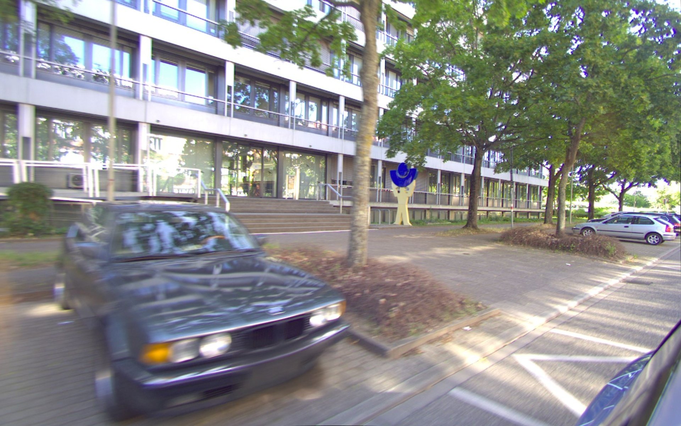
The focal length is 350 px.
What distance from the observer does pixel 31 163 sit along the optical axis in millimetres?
12267

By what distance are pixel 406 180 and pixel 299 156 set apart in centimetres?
685

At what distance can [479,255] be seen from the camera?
9770 mm

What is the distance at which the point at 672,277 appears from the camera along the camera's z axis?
826 centimetres

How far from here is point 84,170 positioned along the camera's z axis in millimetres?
14642

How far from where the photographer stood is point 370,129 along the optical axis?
18.7 ft

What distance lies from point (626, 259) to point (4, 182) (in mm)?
21316

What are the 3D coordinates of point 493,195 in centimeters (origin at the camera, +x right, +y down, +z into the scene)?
(1732, -146, 3868)

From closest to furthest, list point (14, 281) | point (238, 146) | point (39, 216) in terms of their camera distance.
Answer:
point (14, 281)
point (39, 216)
point (238, 146)

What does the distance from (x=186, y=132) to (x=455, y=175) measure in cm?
2472

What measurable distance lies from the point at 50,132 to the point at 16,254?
10.1 m

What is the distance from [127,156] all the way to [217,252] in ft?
49.1

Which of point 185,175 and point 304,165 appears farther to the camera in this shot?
point 304,165

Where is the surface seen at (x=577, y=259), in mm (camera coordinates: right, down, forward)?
(6938, 1390, 10110)

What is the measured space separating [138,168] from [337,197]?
37.0ft

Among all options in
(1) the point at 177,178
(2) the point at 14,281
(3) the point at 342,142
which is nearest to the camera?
(2) the point at 14,281

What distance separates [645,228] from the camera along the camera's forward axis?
16945 millimetres

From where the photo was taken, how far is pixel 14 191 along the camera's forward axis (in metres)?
9.02

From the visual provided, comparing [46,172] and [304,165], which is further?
[304,165]

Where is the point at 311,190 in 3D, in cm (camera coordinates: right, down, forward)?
(-156, -113, 2285)

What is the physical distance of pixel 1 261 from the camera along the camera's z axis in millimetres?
6075

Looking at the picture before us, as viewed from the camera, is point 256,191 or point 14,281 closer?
point 14,281

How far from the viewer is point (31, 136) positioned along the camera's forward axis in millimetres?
12619
